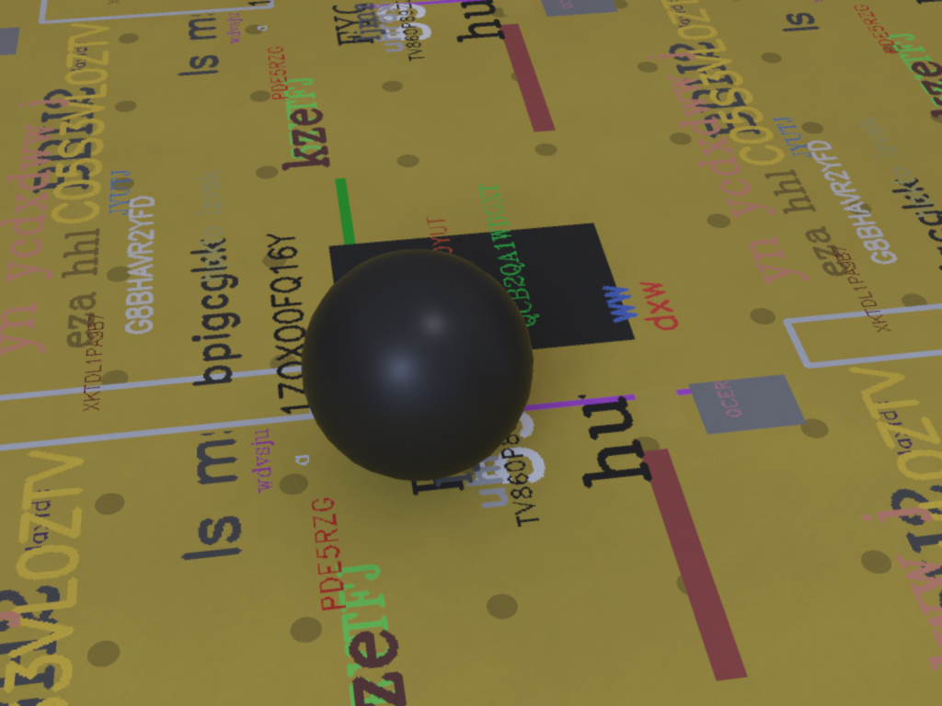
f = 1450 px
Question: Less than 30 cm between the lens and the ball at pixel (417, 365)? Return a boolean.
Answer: True

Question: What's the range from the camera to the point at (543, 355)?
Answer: 30.2 cm

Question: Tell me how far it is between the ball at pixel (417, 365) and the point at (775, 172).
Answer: 14.2 cm

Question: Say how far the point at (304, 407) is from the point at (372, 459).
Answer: 3.7 cm

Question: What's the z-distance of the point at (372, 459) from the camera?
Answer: 25.7 cm

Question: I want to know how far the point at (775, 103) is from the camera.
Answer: 37.4 cm

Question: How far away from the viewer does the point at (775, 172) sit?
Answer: 35.1 cm

